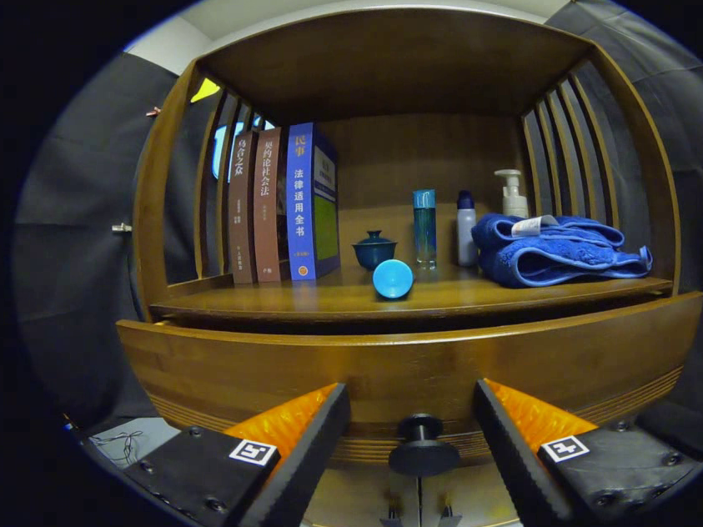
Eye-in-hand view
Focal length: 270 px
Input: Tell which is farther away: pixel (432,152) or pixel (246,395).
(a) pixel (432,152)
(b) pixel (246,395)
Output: (a)
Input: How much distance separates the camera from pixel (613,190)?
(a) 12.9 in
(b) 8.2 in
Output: (b)
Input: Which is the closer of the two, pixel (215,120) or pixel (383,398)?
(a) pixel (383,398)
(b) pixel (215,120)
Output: (a)
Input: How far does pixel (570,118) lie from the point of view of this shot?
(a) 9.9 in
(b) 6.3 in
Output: (a)
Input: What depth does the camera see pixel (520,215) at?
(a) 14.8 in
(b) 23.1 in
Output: (a)
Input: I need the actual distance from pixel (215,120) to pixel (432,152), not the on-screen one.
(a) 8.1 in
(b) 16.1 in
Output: (b)
